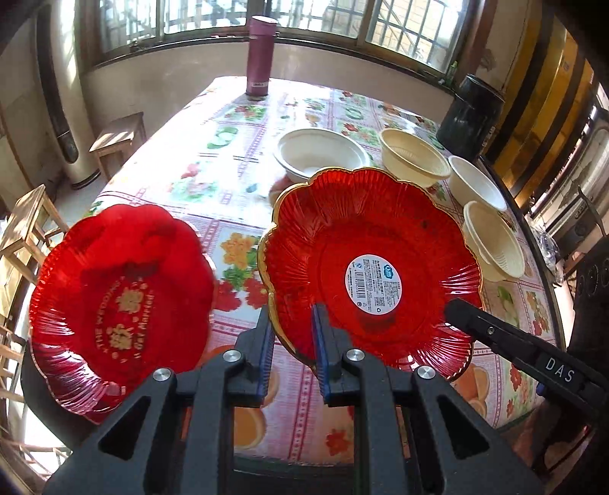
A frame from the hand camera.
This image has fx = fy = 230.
What is the distance between the camera and the point at (247,402)? Report lengths in meters.
Answer:
0.063 metres.
How far from the camera would you say the point at (433,170) is? Report lengths in meters.
Answer:
0.373 metres.
Is the point at (337,319) nearer than 0.18 metres to the camera or not? Return a boolean.
Answer:
True
Any idea how far the point at (332,416) is from the point at (247,402)? Report lengths in meters.
Answer:
0.136 metres.
Where along the depth axis is the point at (332,306), counting from the camera? Report lengths in meters.
Answer:
0.135 metres.
